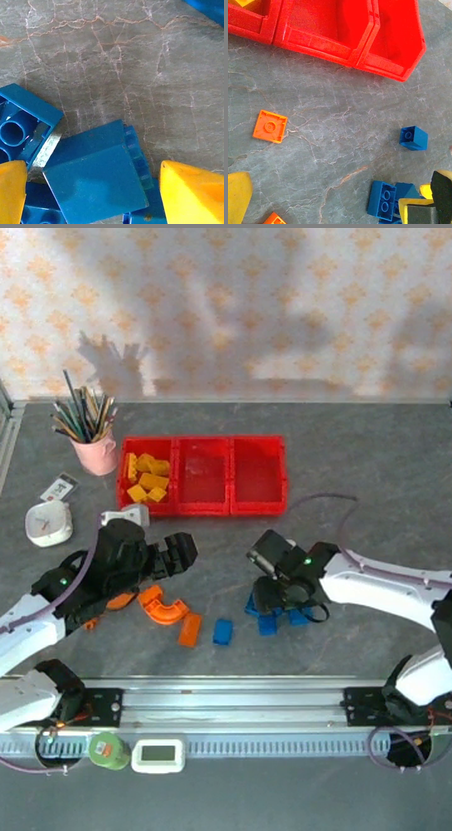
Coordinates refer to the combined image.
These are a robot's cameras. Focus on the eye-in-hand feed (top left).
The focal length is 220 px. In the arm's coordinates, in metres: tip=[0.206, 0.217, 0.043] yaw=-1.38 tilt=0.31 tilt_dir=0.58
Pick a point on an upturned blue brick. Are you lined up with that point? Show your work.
Upturned blue brick: at (11, 127)
Where the gripper would land: (93, 170)
Error right in the image: about -0.043 m
Error up in the image: about 0.013 m
Image right, in the arm's axes = (cos(yaw), sin(yaw)) = (cos(-1.38), sin(-1.38)) = (0.190, -0.982)
Image up, in the arm's axes = (-sin(yaw), cos(yaw)) = (0.982, 0.190)
Move = error right * image right + error up * image up = -0.043 * (0.190, -0.982) + 0.013 * (0.982, 0.190) = (0.005, 0.045) m
Goal = tip + move = (0.206, 0.217) + (0.005, 0.045) = (0.211, 0.262) m
Distance to move = sqrt(0.005^2 + 0.045^2) = 0.045 m
Lined up (within 0.02 m)? 0.045 >= 0.02, so no
